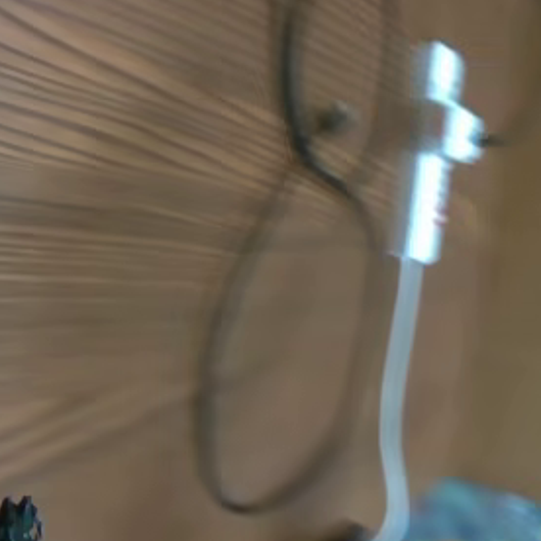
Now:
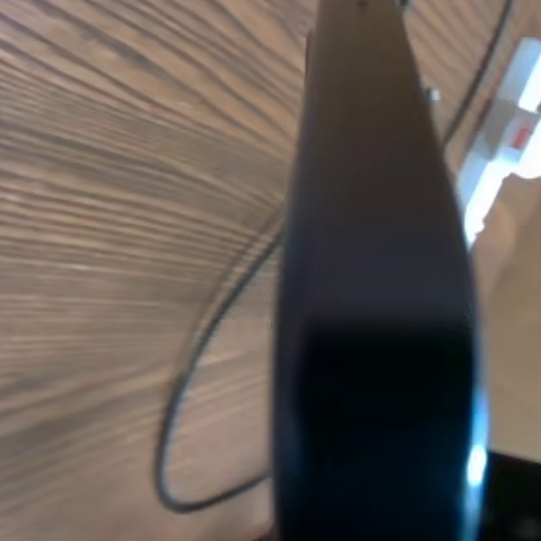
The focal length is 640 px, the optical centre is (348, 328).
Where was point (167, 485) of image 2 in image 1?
[218, 486]
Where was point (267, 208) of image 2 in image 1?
[228, 230]
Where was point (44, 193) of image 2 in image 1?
[52, 246]
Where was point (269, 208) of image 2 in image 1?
[230, 230]
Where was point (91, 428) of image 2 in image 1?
[137, 437]
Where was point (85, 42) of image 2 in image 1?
[53, 131]
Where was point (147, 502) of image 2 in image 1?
[207, 505]
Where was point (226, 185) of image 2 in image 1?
[189, 218]
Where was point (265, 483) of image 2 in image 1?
[308, 483]
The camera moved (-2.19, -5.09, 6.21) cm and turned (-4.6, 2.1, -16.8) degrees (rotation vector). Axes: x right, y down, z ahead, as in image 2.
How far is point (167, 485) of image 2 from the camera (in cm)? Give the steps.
Same point in image 1: (218, 486)
Lens distortion: small
With the camera's turn undone = (218, 486) rotated by (4.6, -2.1, 16.8) degrees = (163, 387)
Disparity in y = 387 - 485 = -98 px
Pixels from centre = 387 - 328 = 59 px
Depth = (focal length * move down - pixels from centre * move ahead) / disparity = (640 * (-5.09) - 59 * 6.21) / (-98) = (-3257.6 - 366.39) / (-98) = -3623.99 / (-98) = 37.0 cm
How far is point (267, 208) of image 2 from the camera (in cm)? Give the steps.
Same point in image 1: (228, 230)
Lens distortion: small
With the camera's turn undone = (228, 230) rotated by (4.6, -2.1, 16.8) degrees = (243, 142)
Disparity in y = 142 - 208 = -66 px
Pixels from centre = 142 - 328 = -186 px
Depth = (focal length * move down - pixels from centre * move ahead) / disparity = (640 * (-5.09) - (-186) * 6.21) / (-66) = (-3257.6 - (-1155.06)) / (-66) = -2102.54 / (-66) = 31.9 cm
